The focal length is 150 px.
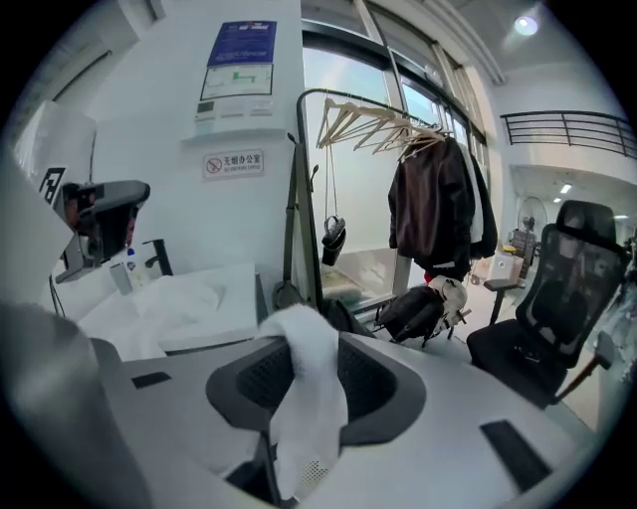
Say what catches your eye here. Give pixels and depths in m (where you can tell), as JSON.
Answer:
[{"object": "towel", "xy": [309, 398]}, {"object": "backpack", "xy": [423, 308]}, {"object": "dark jacket", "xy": [438, 209], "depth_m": 0.586}]

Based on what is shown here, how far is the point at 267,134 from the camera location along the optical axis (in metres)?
0.485

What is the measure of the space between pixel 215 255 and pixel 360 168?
37.83 inches

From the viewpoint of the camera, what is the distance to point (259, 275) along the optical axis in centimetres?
62.4

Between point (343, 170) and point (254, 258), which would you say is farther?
point (343, 170)

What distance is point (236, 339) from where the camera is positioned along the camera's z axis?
260 mm

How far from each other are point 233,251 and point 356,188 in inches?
32.12

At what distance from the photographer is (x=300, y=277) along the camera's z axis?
0.670 meters

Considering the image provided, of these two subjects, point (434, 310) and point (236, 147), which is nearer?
point (236, 147)

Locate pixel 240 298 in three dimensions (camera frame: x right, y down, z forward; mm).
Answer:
(-217, 110, 373)

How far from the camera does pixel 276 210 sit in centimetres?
59.6

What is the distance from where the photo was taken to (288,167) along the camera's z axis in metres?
0.560

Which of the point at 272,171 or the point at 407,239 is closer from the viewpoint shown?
the point at 272,171

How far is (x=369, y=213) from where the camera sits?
1028 millimetres

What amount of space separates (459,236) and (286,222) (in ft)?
2.550

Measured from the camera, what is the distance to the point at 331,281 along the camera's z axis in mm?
1240

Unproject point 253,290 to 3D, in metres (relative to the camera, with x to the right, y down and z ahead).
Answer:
(-0.195, 0.095, 0.411)

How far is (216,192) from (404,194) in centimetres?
104.5
